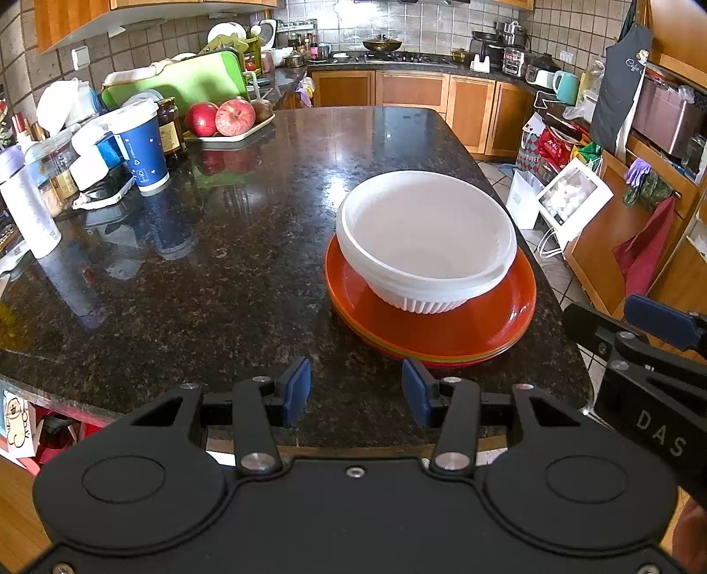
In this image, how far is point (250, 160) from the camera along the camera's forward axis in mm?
509

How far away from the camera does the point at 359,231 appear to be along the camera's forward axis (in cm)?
23.7

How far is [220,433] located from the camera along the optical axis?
0.202 m

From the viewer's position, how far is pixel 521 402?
0.268 ft

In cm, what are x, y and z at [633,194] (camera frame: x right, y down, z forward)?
(120.4, -40.4, 101.4)

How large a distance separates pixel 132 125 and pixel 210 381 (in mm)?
415

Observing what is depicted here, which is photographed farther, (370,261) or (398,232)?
(398,232)

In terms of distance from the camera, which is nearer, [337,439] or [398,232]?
[337,439]

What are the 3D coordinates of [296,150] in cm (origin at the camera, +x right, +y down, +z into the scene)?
(-10.6, -23.6, 52.8)

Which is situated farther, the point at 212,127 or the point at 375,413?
the point at 212,127

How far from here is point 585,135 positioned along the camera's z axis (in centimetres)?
140.2

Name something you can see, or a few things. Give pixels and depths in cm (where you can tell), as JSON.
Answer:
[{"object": "blue paper cup", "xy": [144, 146], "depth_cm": 40.6}, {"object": "white bottle", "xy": [27, 208]}, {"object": "dark granite counter", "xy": [248, 265], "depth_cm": 32.5}]

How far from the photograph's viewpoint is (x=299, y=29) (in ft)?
7.345

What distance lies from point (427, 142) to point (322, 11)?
283.1 centimetres

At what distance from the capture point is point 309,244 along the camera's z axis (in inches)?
13.63

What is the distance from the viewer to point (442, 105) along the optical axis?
239.2 cm

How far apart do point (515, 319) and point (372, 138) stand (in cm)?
43.7

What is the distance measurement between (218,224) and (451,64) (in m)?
2.772
